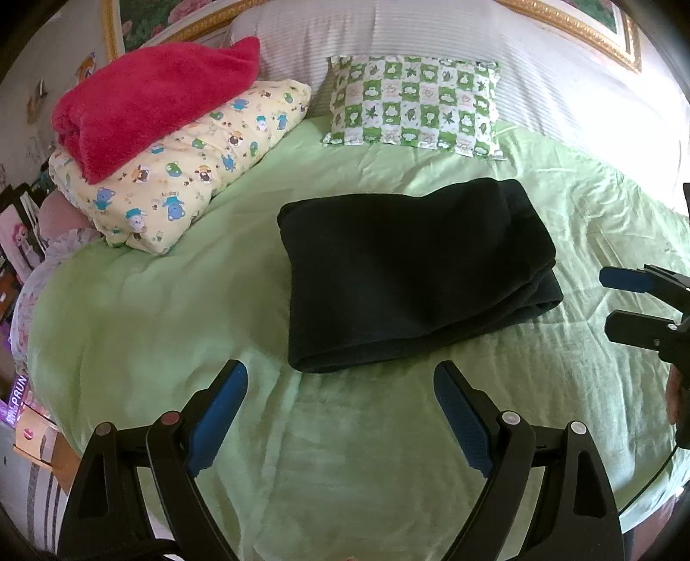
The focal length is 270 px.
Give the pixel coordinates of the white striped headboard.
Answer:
(539, 56)

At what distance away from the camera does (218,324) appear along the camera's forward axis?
0.22 metres

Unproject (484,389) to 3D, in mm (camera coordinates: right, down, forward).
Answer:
(110, 76, 169)

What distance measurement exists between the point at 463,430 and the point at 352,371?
0.383 ft

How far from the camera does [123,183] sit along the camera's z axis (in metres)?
0.23

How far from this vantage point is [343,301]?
0.17m

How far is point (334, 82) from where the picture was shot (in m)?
0.44

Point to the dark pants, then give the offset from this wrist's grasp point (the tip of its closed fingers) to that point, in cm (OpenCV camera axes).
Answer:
(414, 272), offset (5.3, -4.6, 5.4)

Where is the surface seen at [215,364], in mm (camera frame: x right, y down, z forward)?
(-101, 62, 194)

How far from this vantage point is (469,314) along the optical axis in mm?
177

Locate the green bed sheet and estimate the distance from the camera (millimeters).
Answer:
(172, 302), 235 millimeters

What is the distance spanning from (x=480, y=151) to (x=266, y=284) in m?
0.45

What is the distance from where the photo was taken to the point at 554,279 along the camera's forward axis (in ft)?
0.63

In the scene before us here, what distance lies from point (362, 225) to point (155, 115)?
33.2 cm

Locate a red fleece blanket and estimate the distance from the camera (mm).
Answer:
(150, 104), 225 mm

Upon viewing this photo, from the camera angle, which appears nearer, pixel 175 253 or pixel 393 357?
pixel 393 357

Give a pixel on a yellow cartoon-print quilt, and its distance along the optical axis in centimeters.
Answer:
(180,173), 29.0 centimeters

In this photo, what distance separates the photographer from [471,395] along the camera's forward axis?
0.08 metres

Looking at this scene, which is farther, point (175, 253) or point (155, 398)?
point (175, 253)

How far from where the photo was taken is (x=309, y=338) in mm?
162

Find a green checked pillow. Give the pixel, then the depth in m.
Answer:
[414,104], 0.382 m

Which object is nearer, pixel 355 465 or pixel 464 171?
pixel 355 465

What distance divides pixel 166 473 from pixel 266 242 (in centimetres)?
26.8
